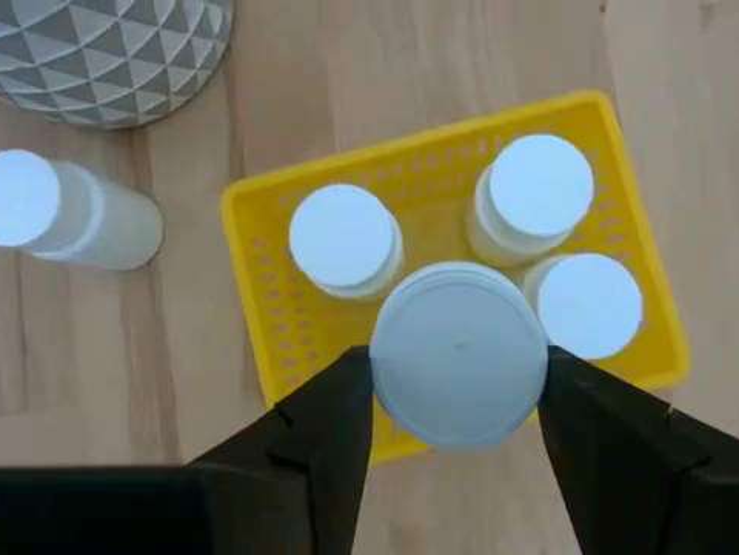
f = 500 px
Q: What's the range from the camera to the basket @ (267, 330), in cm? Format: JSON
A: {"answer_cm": 18.8}
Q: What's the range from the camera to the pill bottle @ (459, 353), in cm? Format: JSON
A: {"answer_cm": 9.5}
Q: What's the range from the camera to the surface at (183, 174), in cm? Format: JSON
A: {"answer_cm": 25.3}
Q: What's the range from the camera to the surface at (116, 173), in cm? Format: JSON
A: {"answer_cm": 25.7}
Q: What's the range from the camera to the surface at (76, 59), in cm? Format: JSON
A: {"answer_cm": 19.1}
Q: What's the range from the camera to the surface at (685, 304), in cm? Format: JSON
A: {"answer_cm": 22.4}
